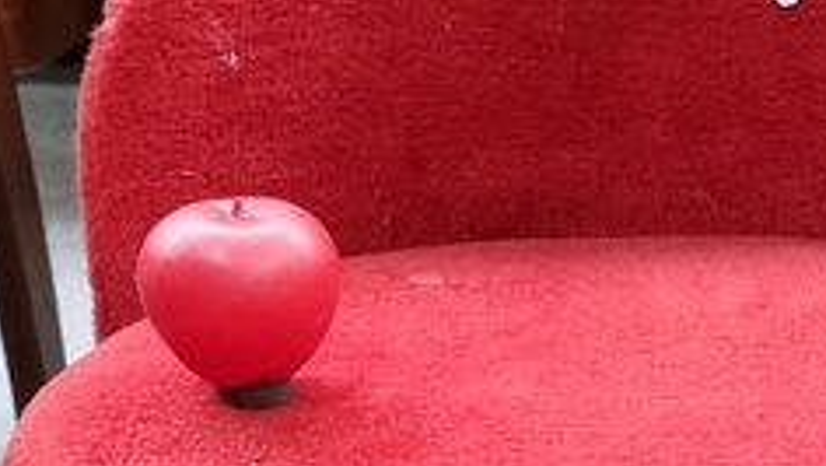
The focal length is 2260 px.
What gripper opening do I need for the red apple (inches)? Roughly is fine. Approx. 3 inches.
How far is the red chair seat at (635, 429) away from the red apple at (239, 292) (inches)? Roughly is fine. Approx. 6 inches.
